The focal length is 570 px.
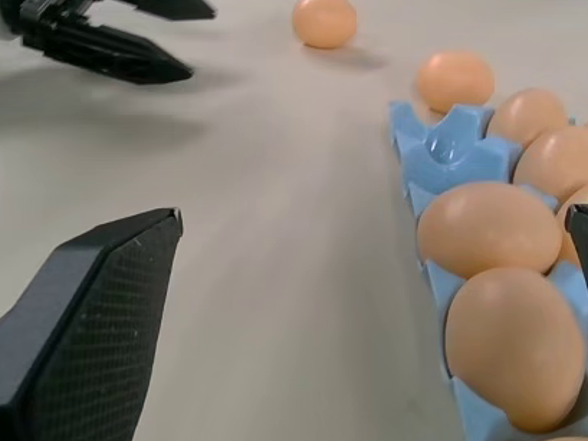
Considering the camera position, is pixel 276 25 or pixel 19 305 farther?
pixel 276 25

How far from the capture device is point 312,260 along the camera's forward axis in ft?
0.77

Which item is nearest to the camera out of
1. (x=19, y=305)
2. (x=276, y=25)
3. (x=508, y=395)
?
(x=19, y=305)

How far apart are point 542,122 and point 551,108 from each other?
1.1 cm

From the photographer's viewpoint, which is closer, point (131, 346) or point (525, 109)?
point (131, 346)

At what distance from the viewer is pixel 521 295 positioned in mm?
163

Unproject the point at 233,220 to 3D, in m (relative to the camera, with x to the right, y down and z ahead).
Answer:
(-0.026, -0.001, 0.253)

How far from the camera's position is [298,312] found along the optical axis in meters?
0.21

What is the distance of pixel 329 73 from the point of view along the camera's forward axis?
38.6 centimetres

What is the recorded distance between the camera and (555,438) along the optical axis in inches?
5.53

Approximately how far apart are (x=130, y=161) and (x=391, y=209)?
0.13 meters

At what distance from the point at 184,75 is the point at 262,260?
5.94 inches

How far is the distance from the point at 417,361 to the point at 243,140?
0.525 ft

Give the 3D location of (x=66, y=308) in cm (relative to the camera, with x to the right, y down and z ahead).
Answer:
(-2.5, 1.0, 6.7)

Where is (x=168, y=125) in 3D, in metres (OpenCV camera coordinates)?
(-0.068, -0.053, 0.316)

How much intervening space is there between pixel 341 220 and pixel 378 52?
0.22m

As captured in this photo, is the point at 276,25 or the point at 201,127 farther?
the point at 276,25

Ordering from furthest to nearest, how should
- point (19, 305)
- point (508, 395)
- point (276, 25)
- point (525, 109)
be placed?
point (276, 25) > point (525, 109) > point (508, 395) > point (19, 305)

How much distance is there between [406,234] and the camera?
0.825 feet

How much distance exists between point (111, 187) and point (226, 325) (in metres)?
0.10

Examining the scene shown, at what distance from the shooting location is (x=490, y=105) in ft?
1.22

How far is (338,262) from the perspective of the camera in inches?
9.25

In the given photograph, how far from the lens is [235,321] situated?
0.21 metres
